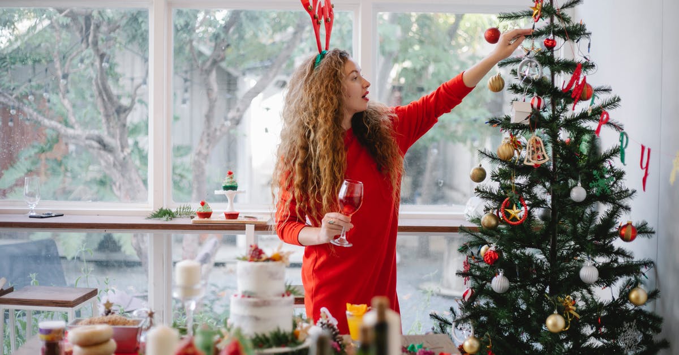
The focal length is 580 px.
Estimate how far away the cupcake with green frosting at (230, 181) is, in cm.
319.7
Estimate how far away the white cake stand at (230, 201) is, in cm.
319.7
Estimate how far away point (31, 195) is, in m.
3.180
